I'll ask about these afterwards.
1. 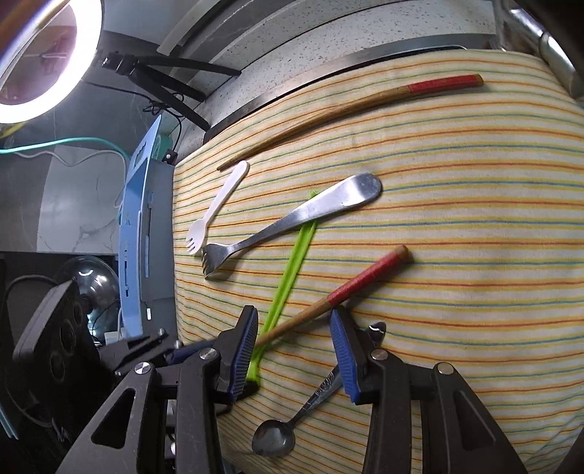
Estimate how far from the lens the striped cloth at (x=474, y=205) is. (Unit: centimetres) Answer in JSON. {"estimate_cm": 7.6}
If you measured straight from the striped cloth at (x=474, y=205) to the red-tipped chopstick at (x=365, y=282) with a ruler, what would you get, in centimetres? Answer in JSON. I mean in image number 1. {"estimate_cm": 6.7}
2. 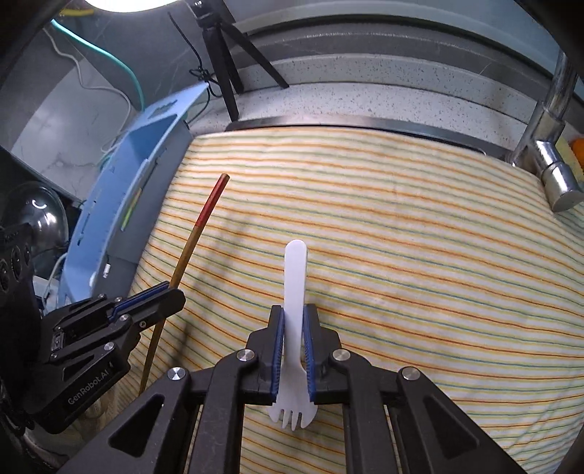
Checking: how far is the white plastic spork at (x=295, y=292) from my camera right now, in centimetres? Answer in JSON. {"estimate_cm": 12.3}
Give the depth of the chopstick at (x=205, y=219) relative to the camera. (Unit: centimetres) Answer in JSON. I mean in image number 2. {"estimate_cm": 16.0}
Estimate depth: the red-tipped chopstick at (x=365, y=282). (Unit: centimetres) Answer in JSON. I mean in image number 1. {"estimate_cm": 10.7}
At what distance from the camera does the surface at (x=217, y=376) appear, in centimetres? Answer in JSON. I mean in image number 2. {"estimate_cm": 6.5}
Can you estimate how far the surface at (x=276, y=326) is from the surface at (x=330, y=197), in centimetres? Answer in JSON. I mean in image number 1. {"estimate_cm": 8.9}
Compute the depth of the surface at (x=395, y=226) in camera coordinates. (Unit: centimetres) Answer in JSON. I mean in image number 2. {"estimate_cm": 14.2}
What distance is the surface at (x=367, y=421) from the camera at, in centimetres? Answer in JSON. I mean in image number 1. {"estimate_cm": 10.2}
